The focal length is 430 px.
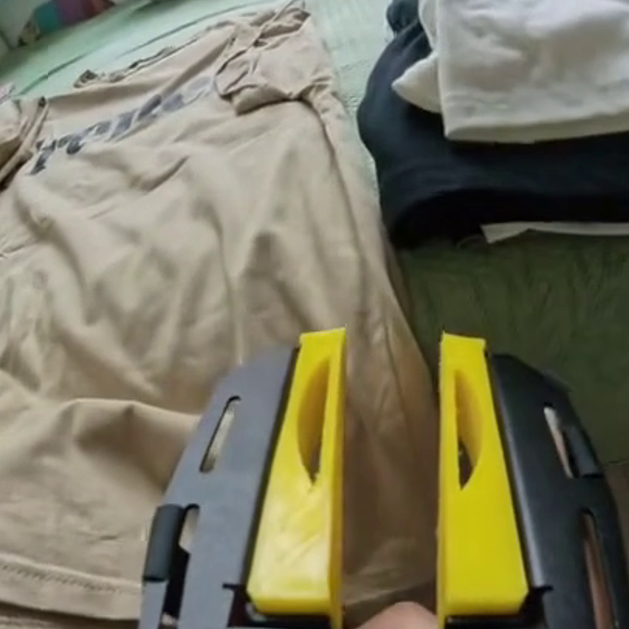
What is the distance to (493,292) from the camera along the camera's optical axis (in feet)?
0.706

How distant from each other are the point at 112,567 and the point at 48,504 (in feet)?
0.155

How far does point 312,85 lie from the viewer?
1.206 feet

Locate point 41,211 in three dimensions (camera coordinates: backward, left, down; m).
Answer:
(-0.406, 0.288, -0.109)

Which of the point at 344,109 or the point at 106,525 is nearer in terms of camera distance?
the point at 106,525

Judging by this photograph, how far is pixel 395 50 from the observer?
0.272 meters

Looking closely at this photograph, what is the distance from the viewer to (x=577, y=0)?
192 millimetres

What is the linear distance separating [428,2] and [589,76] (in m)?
0.107

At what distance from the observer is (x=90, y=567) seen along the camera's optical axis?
0.177m

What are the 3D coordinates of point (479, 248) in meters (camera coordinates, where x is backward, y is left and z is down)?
(-0.219, -0.087, -0.037)

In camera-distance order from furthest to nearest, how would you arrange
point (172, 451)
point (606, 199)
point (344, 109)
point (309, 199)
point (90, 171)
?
point (90, 171) → point (344, 109) → point (309, 199) → point (172, 451) → point (606, 199)

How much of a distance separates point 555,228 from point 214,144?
0.300 m

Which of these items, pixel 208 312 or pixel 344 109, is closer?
pixel 208 312

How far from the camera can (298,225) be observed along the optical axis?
0.849 feet

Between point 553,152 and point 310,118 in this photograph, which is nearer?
point 553,152

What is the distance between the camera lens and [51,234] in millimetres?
370

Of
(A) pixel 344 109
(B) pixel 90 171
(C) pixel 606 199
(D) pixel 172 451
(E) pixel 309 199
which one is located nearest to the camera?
(C) pixel 606 199

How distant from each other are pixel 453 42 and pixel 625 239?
147 millimetres

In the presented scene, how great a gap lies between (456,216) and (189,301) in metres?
0.164

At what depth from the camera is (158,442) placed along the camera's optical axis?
0.755 ft

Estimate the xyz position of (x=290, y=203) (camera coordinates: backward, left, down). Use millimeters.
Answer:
(-273, 16, -70)

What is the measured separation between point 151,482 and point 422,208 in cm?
20.3

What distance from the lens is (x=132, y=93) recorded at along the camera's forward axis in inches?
21.74
